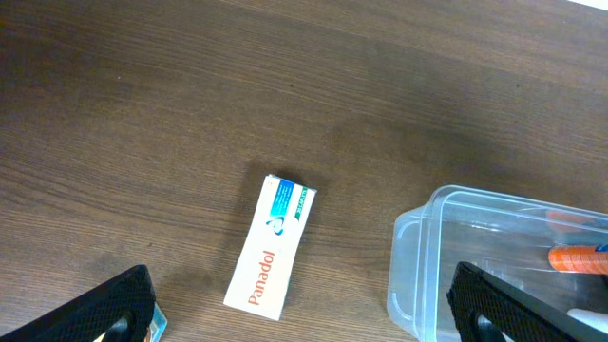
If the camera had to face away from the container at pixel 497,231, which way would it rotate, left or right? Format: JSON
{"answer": "left"}
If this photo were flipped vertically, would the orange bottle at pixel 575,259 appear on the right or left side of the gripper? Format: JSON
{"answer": "right"}
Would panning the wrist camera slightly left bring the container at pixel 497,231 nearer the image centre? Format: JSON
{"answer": "no"}
